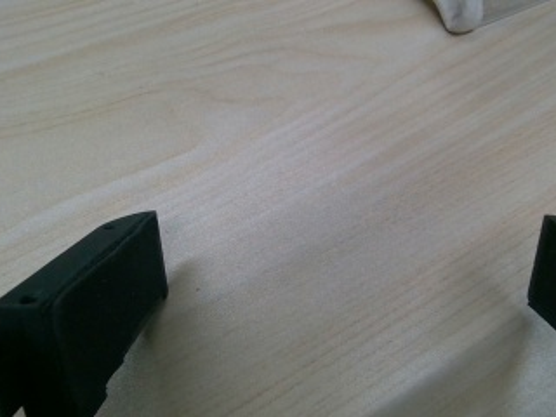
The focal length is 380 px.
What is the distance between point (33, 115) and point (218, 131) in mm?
61

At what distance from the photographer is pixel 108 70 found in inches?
5.49

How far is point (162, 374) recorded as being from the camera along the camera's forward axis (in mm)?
95

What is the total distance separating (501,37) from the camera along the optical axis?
0.14m

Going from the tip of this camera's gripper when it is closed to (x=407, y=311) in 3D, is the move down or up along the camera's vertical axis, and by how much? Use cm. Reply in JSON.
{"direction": "down", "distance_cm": 2.0}

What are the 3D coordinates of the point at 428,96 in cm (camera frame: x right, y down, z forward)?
(5.4, -4.0, 13.0)

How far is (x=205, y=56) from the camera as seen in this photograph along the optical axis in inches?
5.55

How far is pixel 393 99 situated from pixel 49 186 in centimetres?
11.4

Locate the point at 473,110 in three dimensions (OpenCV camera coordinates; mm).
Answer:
(69, -34, 126)

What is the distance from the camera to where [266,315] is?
10.0cm

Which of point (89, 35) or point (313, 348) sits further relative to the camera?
point (89, 35)

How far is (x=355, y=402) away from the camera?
0.295 feet

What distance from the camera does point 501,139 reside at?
12.0 centimetres

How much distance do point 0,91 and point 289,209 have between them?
10.8cm

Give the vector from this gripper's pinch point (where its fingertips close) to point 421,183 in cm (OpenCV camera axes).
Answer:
(2.5, -1.5, 0.2)

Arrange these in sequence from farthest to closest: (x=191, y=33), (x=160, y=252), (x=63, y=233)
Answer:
(x=191, y=33) > (x=63, y=233) > (x=160, y=252)

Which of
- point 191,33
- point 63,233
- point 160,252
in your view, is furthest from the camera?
point 191,33

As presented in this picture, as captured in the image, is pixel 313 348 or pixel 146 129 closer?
pixel 313 348

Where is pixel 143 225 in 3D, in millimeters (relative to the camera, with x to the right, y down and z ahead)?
(-28, 3, 82)

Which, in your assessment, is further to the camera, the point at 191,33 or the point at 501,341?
the point at 191,33

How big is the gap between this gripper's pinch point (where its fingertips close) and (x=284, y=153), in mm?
32

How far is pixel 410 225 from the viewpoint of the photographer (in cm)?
10.8

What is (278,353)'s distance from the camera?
0.10 m

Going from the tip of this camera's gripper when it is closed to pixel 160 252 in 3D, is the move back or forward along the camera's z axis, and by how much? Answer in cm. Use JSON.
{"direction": "back", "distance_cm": 2.3}

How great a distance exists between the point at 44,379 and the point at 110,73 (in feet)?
0.36

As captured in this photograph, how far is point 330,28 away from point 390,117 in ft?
0.15
